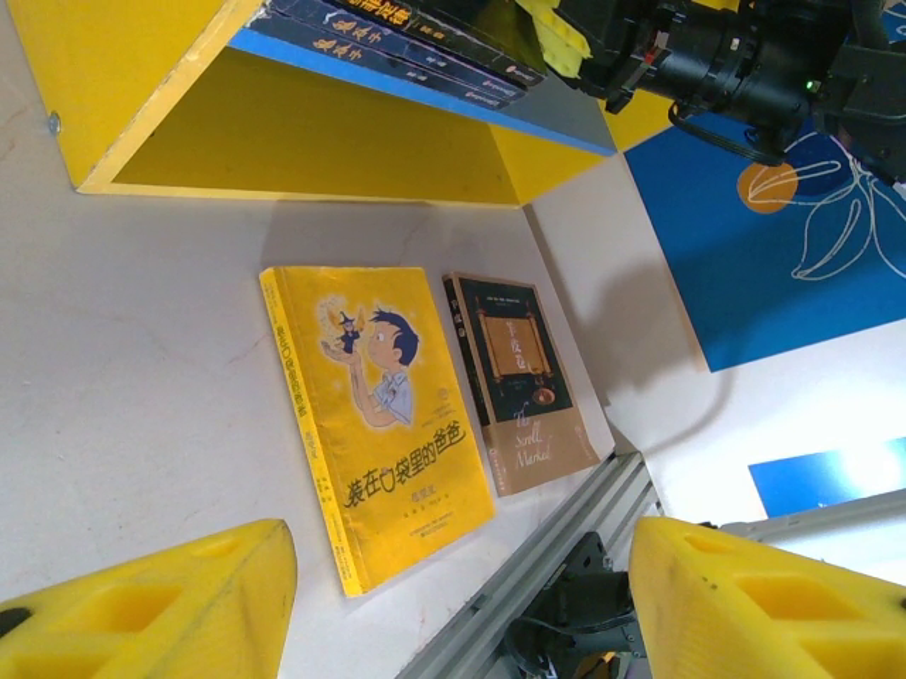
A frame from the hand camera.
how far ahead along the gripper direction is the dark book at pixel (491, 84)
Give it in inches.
12.0 inches
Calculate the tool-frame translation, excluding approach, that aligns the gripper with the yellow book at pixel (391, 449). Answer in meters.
left by 0.046 meters, down by 0.160 meters
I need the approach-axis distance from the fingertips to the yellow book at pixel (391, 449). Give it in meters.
0.240 meters
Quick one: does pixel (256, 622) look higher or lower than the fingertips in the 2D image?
lower
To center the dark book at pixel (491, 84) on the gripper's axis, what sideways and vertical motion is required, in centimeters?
right by 2.0 centimeters, up by 6.6 centimeters
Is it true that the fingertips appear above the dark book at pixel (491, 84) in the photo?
no
